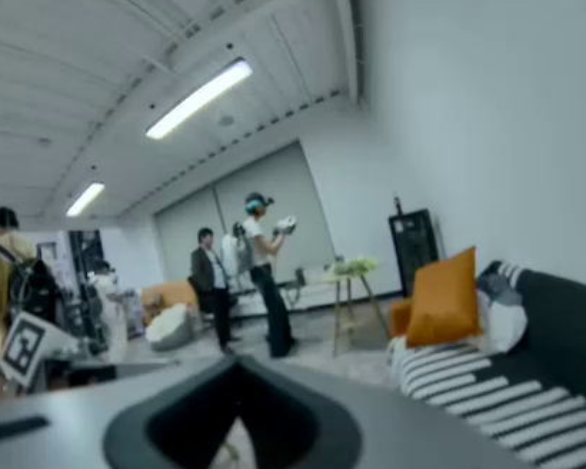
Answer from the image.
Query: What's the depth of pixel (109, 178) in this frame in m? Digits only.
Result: 2.58
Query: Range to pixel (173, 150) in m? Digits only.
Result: 2.80
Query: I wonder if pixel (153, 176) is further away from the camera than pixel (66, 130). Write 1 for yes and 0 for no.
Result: 1
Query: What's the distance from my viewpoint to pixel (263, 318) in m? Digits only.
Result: 3.24
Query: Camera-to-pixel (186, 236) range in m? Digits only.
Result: 3.82
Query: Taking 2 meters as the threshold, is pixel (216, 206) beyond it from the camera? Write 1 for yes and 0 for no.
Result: 1
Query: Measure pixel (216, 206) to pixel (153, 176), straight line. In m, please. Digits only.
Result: 1.27
